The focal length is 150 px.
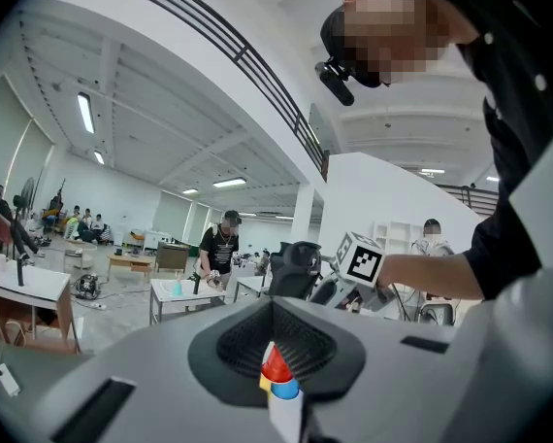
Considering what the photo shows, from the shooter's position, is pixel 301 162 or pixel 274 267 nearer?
pixel 274 267

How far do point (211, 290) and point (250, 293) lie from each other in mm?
1876

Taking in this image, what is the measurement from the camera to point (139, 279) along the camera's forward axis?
2.26m

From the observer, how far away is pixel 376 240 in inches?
95.42

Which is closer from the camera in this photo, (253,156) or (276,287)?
(276,287)

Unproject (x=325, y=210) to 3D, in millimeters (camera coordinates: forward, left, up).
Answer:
(3353, -1150, 263)

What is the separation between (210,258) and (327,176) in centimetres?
323.9

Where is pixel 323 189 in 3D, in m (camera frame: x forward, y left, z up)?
(3.343, -1.110, 0.743)

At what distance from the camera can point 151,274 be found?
9.044 ft

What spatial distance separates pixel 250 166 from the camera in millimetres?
2967

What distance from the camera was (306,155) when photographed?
98.43 inches

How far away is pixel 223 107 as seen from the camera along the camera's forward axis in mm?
1217

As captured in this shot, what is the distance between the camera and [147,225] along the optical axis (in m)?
4.34

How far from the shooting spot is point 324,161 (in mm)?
3729

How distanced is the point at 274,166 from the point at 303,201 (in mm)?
916

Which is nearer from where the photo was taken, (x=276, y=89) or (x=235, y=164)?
(x=276, y=89)

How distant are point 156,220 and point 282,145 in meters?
5.31
